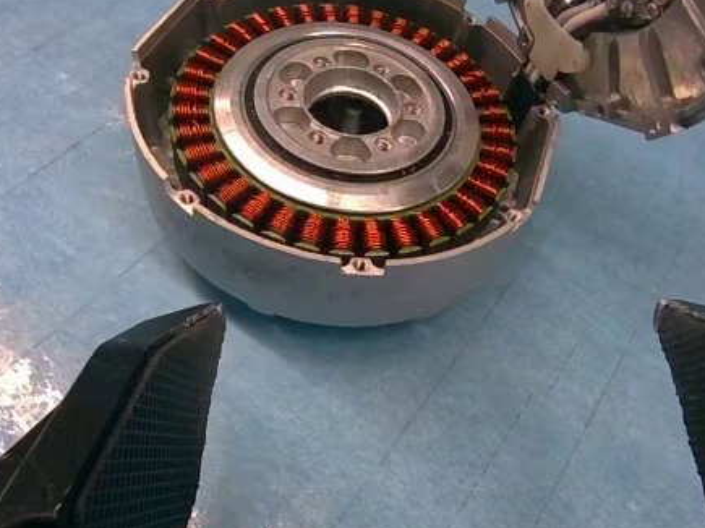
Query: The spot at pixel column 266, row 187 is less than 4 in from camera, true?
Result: Nope.
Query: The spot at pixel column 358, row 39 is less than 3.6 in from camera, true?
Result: Nope.
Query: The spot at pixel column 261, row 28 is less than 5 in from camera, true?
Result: Nope.
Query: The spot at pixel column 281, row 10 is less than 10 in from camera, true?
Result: Yep.
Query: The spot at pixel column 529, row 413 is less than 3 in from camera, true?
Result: Nope.
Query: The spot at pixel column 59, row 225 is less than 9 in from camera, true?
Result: Yep.
